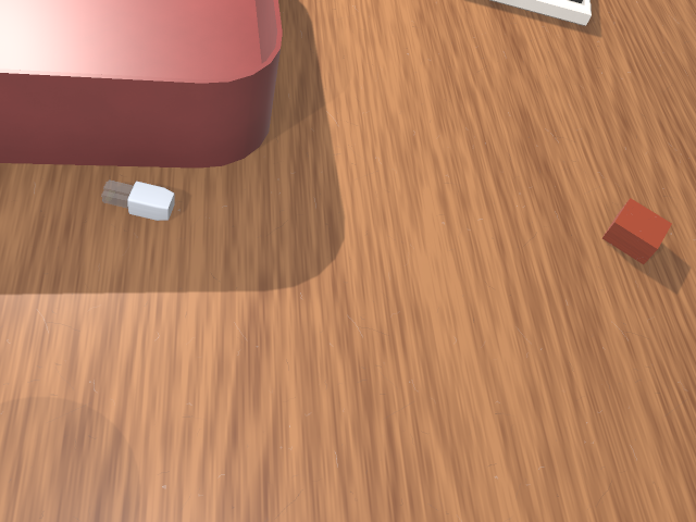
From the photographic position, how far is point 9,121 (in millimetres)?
384

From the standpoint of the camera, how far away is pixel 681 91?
0.574 m

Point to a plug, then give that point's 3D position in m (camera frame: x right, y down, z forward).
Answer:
(140, 199), at (-0.114, -0.034, 0.396)

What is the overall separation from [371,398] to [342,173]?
15.3 cm

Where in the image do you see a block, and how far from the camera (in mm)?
(637, 231), 450 mm

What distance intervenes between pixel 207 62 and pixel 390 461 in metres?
0.291

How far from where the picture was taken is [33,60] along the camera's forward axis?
45.5 cm

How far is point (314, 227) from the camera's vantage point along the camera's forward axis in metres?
0.424

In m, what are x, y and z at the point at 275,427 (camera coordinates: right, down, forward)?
(-0.035, 0.081, 0.349)

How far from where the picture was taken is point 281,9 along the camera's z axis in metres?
0.538

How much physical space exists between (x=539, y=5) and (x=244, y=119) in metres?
0.307

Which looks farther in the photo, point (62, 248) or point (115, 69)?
point (115, 69)

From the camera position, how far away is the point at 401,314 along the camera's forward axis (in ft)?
1.314

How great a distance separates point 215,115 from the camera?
0.403 meters

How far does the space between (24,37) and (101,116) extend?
125 mm

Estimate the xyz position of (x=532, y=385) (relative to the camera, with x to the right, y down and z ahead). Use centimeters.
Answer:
(10.0, 6.7, 39.0)

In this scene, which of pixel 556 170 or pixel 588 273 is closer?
pixel 588 273

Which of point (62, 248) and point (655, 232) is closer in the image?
point (62, 248)

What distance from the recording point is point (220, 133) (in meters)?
0.415
